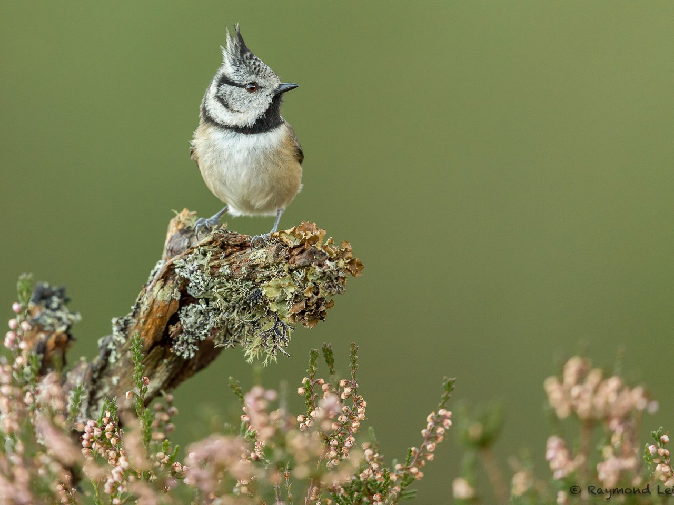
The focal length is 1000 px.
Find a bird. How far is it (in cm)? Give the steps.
Position in the image: (247, 139)
Edge pixels: (236, 26), (253, 244)
Size in pixels = √((253 - 236)² + (244 - 26)²) = 219 px
Physical size ≈ 10.5 cm
Depth = focal length × physical size / size in pixels = 1000 × 10.5 / 219 = 47.9 cm
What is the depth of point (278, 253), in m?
0.353
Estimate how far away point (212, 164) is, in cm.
47.8
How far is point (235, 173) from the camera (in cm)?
47.3
